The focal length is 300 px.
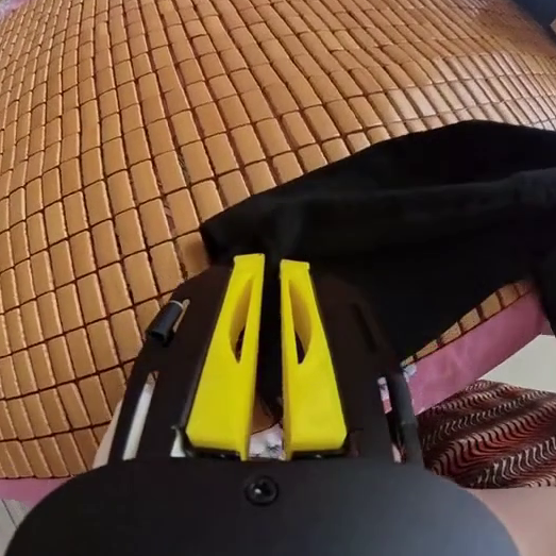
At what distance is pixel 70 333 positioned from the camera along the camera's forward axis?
22.9 cm

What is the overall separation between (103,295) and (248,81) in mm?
262

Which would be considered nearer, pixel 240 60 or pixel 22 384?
pixel 22 384

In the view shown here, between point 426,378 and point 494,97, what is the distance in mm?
367

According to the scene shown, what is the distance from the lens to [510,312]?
243 millimetres

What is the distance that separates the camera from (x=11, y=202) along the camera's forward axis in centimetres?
25.0

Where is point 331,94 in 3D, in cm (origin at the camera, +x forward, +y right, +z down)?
(27.8, 5.7, -19.4)

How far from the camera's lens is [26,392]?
0.217 metres

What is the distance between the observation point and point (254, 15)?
0.306 m

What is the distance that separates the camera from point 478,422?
0.467 metres

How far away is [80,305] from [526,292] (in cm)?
43.1

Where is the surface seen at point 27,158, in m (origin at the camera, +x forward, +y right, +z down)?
(0.262, -0.300, -0.136)

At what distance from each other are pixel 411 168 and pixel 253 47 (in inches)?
9.36

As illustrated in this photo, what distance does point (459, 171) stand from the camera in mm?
251

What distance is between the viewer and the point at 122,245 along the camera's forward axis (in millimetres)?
245

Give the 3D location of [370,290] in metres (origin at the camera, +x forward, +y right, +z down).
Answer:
(0.238, 0.075, 0.011)

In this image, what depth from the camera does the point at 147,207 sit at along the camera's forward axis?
0.251 m

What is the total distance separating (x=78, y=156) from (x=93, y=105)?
0.073 metres

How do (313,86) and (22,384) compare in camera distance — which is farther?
(313,86)

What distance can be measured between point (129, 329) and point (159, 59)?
12.30 inches
